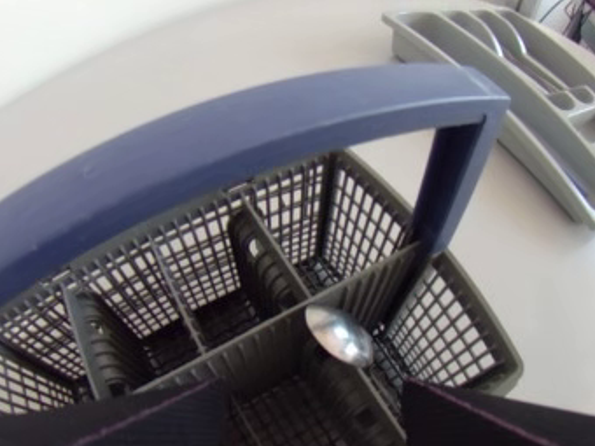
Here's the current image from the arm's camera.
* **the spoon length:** 3.5 cm
